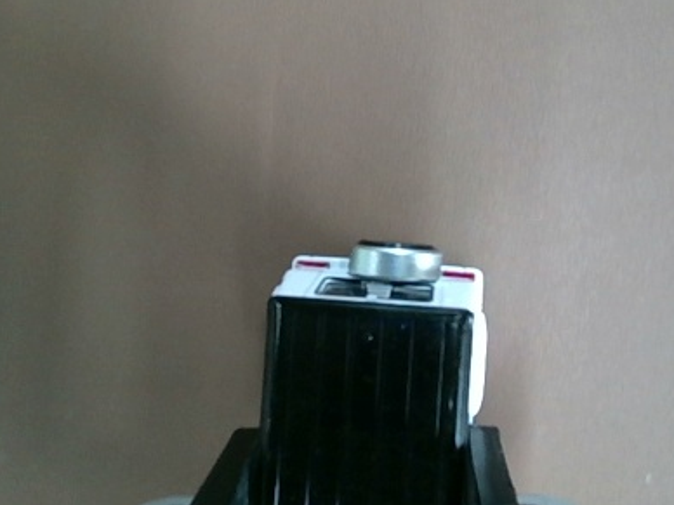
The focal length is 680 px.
<question>Which of the spot at column 327, row 396 and the spot at column 638, row 413 is at the front, depth-wise?</question>
<answer>the spot at column 327, row 396</answer>
<question>Depth to the spot at column 23, row 441, please. [centimeters]</question>
<answer>19.8 centimeters</answer>
<question>How far back from the lens is the spot at column 261, row 63? [centimeters]</question>
<answer>18.5 centimeters</answer>
<question>Tell me the distance from the viewpoint to the spot at column 405, row 44. [centimeters]</question>
<answer>18.0 centimeters</answer>
<question>The spot at column 555, row 453 is less than 9 centimeters from camera, true? (yes/no)</question>
<answer>no</answer>
<question>How far away does the spot at column 660, row 332 sit from the point where this was shot? [centimeters]</question>
<answer>17.5 centimeters</answer>
<question>How long would a straight line from the spot at column 327, row 396 to the spot at column 23, row 441 be? [centimeters]</question>
<answer>10.6 centimeters</answer>
<question>What's the spatial distance between the spot at column 555, row 453 and the spot at column 261, row 63? [centimeters]</question>
<answer>13.3 centimeters</answer>
